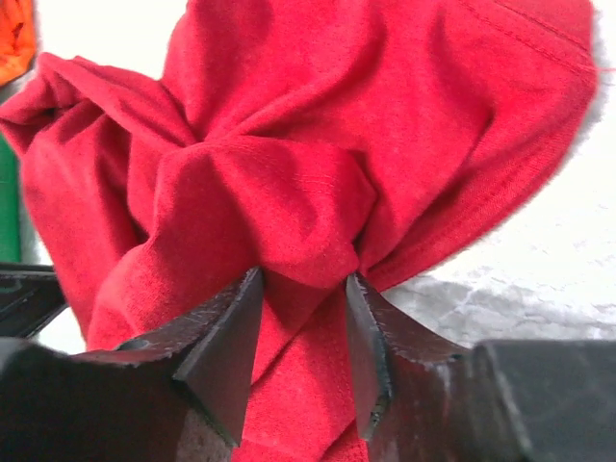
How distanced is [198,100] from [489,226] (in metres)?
0.14

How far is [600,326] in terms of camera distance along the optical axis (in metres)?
0.12

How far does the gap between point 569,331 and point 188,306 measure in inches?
5.16

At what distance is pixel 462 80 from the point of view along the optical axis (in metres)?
0.12

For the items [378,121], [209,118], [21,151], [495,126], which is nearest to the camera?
[495,126]

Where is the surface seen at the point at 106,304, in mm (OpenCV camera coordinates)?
(-89, 32, 160)

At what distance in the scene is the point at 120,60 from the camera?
26.9 cm

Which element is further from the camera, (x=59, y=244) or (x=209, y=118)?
(x=59, y=244)

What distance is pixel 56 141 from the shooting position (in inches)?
8.17

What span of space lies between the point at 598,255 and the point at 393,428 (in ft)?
0.33

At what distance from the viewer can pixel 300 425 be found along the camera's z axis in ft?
0.51

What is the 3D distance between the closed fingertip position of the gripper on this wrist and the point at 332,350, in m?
0.03

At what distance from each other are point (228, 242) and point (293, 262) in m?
0.02

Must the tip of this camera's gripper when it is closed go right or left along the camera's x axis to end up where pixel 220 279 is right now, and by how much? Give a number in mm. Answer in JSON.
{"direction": "left", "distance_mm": 29}

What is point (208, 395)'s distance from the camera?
78 mm

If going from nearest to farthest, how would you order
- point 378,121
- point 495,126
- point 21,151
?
point 495,126 < point 378,121 < point 21,151

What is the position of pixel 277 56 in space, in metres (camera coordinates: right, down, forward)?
(-0.017, -0.078, 0.170)

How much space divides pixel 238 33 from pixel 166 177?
86mm

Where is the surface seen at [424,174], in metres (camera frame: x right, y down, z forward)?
(0.037, -0.018, 0.128)

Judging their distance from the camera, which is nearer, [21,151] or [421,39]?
[421,39]

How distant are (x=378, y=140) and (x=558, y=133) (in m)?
0.06

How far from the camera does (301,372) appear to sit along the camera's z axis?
15.3 centimetres

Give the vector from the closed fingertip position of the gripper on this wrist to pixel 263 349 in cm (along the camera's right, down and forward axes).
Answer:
(-1.6, 3.0, 0.3)

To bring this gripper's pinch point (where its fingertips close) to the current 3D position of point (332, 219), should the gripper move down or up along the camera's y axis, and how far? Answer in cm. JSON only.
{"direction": "up", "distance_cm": 2.2}

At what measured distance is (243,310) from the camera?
0.11 meters

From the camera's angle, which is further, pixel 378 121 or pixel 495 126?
pixel 378 121

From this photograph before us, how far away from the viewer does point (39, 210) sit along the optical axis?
22.6cm
